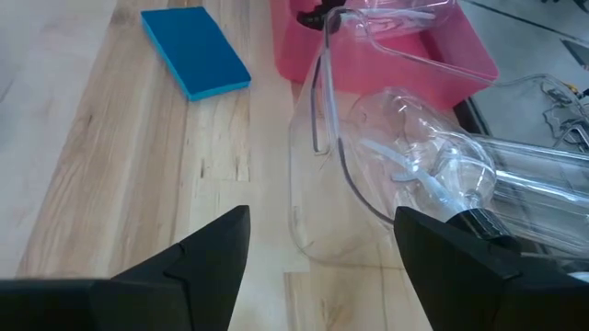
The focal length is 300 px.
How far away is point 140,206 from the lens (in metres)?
0.211

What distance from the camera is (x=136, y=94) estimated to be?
0.264m

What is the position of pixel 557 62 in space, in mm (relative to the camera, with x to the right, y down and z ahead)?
(2574, -1027, 2904)

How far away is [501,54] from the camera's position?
8.225 ft

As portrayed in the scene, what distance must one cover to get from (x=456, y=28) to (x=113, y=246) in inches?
18.54

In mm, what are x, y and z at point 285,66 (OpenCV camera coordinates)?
(-10, -106, 315)

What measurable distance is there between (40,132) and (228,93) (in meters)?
0.155

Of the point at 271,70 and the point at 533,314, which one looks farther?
the point at 271,70

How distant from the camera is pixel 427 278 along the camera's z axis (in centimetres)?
8.5

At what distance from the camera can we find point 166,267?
63mm

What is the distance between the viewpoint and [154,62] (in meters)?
0.288

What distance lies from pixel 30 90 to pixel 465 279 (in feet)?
1.007

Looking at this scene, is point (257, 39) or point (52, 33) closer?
point (52, 33)

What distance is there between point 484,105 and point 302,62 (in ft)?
0.845

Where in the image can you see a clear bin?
(369,184)

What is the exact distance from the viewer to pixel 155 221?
0.686 ft

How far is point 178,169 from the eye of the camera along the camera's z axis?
23.8 cm

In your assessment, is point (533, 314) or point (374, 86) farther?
point (374, 86)
